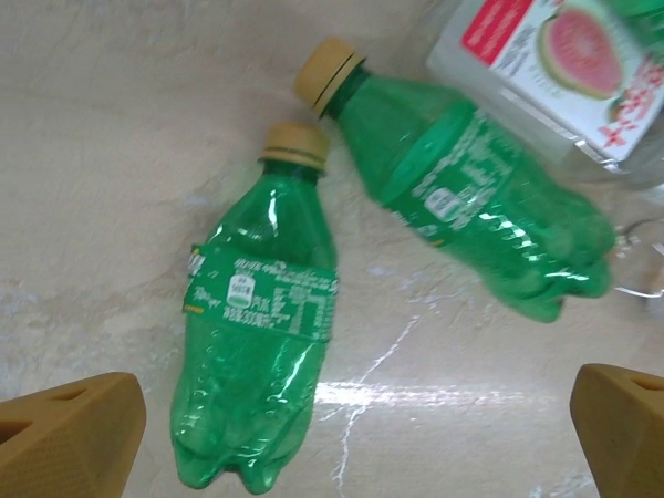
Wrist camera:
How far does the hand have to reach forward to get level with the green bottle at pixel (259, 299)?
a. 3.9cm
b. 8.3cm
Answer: b. 8.3cm
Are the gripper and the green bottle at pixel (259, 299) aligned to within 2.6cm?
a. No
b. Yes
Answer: a. No
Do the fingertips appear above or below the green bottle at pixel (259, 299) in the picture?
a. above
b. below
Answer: b. below
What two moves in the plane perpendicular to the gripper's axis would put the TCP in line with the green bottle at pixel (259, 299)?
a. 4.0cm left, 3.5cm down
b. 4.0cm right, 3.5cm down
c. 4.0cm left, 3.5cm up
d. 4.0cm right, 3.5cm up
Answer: a. 4.0cm left, 3.5cm down
